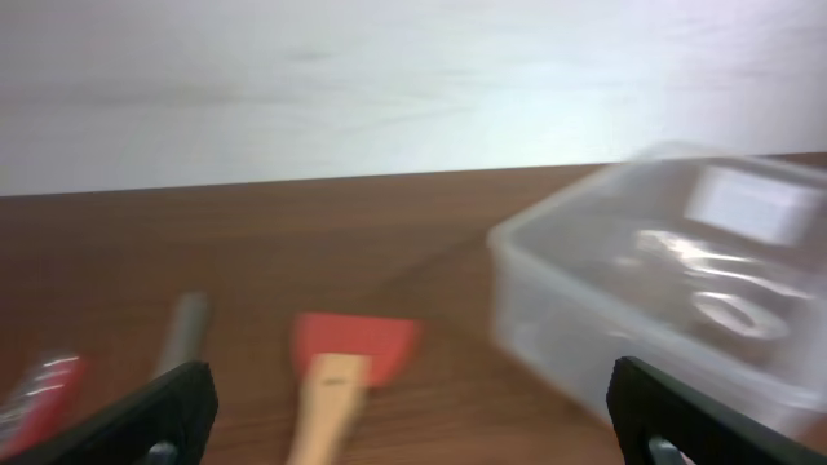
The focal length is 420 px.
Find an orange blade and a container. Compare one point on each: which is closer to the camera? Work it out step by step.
Orange blade: at (380, 337), depth ≈ 33.2 cm
Container: at (662, 262), depth ≈ 43.1 cm
Depths: 33.2 < 43.1
Answer: orange blade
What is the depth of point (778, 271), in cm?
41.4
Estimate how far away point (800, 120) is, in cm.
67.2
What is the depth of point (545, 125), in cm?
62.4
